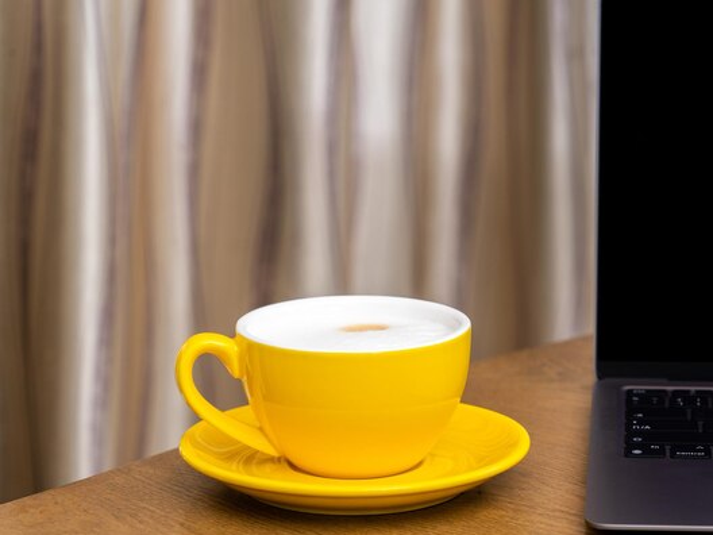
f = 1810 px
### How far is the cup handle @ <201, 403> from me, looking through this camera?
29.4 inches

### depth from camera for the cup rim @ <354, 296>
30.9 inches

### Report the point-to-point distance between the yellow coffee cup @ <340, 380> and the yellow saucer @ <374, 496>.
1.9 inches

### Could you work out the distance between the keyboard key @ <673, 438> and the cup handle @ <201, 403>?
8.0 inches

